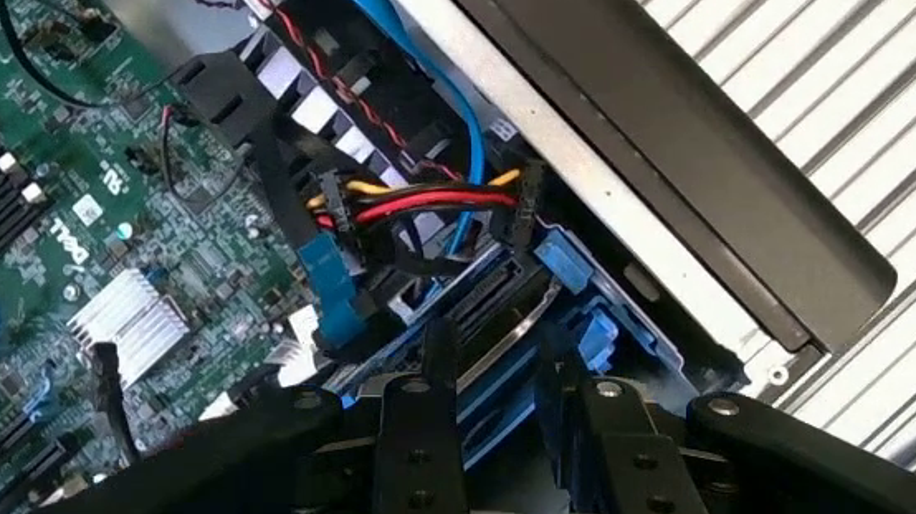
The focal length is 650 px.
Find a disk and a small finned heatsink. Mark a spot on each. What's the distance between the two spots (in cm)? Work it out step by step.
Disk: at (500, 313), depth ≈ 18.5 cm
Small finned heatsink: at (131, 316), depth ≈ 31.6 cm
Difference across the image ≈ 17.3 cm
Depth difference = 31.6 - 18.5 = 13.1 cm
Total distance = √(difference across the image² + depth difference²) = √(17.3² + 13.1²) = 21.7 cm
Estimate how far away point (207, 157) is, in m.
0.328
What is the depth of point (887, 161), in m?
0.333
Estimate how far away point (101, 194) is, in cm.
33.1
